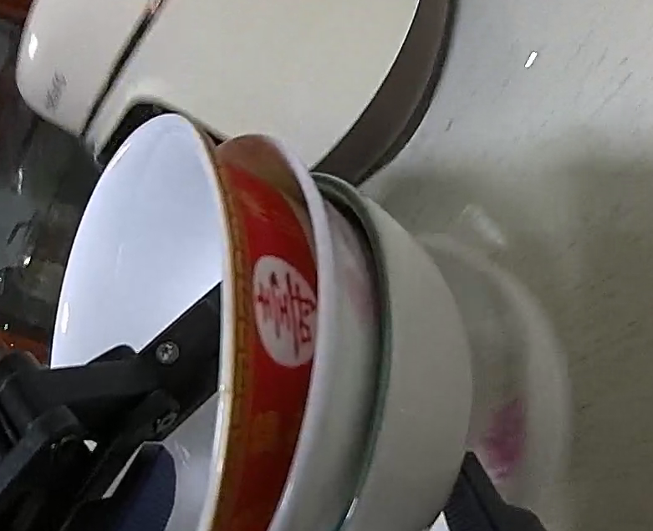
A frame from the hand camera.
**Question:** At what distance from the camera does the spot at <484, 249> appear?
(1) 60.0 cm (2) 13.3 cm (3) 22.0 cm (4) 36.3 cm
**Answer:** (3)

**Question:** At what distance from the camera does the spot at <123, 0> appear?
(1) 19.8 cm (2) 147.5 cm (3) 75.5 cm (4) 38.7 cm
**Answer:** (1)

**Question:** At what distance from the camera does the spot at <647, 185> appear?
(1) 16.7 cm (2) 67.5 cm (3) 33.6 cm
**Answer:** (1)

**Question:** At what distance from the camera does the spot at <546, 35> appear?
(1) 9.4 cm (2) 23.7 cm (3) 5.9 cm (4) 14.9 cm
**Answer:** (2)

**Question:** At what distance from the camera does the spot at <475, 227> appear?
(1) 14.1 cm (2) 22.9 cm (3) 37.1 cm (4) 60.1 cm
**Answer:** (2)

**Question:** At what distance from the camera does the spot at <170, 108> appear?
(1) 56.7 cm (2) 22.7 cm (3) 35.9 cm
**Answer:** (2)

